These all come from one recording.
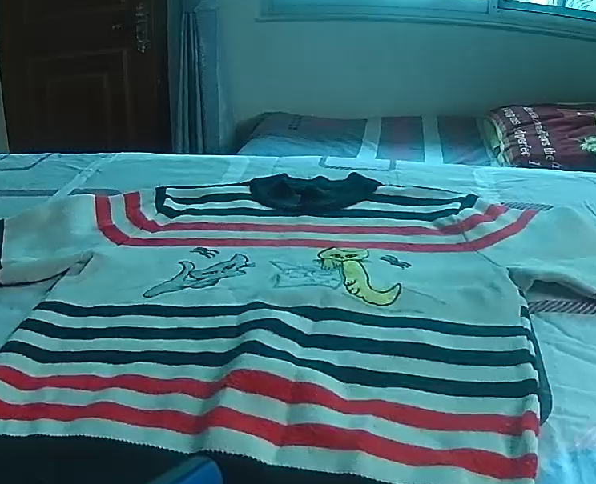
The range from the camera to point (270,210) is 70.9 cm.
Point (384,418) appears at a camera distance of 38.2 cm.
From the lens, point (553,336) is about 46.0 cm away.
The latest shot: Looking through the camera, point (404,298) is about 51.5 cm away.
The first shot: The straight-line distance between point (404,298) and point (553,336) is 13.3 cm.
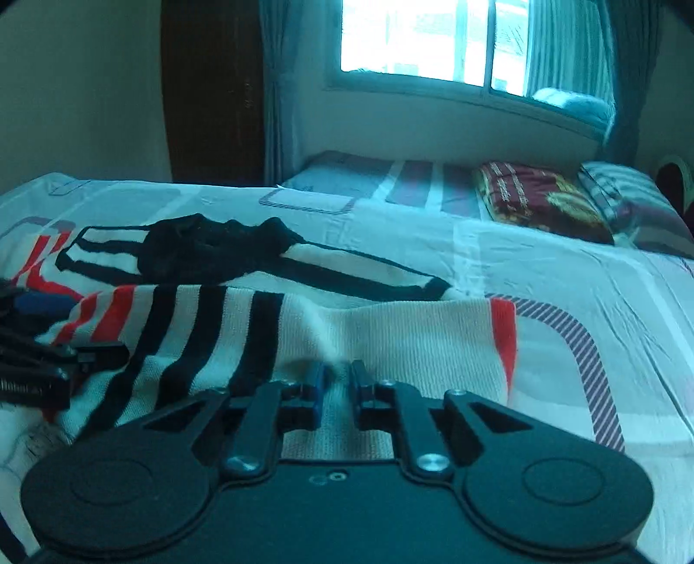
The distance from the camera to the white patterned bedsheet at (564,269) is 25.2 cm.
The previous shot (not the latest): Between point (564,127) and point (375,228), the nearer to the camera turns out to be point (375,228).
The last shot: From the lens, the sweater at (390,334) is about 17.2 cm away.
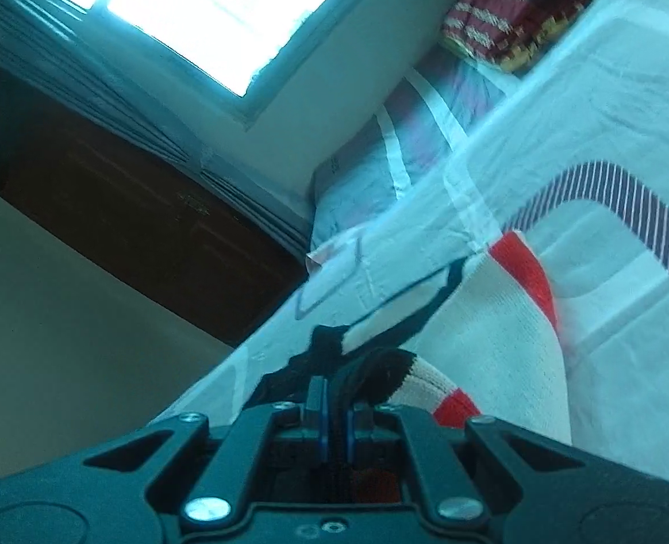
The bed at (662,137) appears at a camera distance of 18.9 cm.
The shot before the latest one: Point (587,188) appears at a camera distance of 110.8 cm.
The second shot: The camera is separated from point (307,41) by 131.3 cm.
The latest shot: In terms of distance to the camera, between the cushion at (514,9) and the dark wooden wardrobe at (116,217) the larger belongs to the dark wooden wardrobe.
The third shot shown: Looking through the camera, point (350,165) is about 157.3 cm away.
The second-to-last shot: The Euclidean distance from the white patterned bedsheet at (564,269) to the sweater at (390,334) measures 20.7 cm.
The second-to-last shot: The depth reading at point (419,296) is 21.1 cm.
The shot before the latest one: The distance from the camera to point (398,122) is 151.6 cm.
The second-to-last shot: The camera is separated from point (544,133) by 131.1 cm.
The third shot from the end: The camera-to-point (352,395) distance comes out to 40.3 cm.
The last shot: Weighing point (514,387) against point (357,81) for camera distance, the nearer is point (514,387).
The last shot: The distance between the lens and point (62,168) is 186.5 cm.
